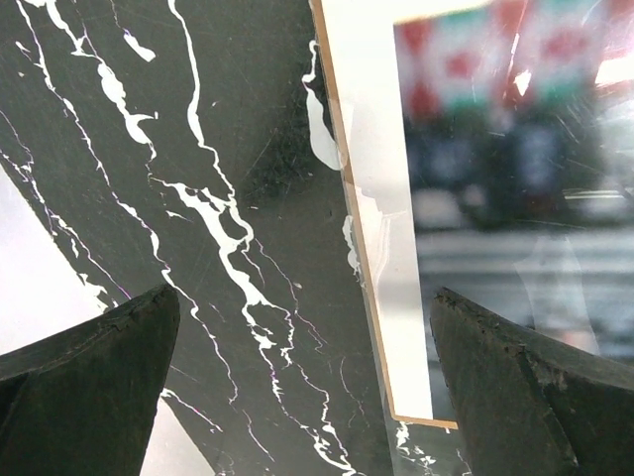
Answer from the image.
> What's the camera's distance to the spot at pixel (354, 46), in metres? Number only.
0.111
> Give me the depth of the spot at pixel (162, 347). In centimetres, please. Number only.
13.1
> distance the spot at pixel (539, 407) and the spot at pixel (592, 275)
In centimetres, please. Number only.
6.8
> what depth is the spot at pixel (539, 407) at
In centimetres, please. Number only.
8.0
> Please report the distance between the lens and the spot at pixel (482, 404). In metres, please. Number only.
0.106
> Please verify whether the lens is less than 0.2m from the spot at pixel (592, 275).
Yep.
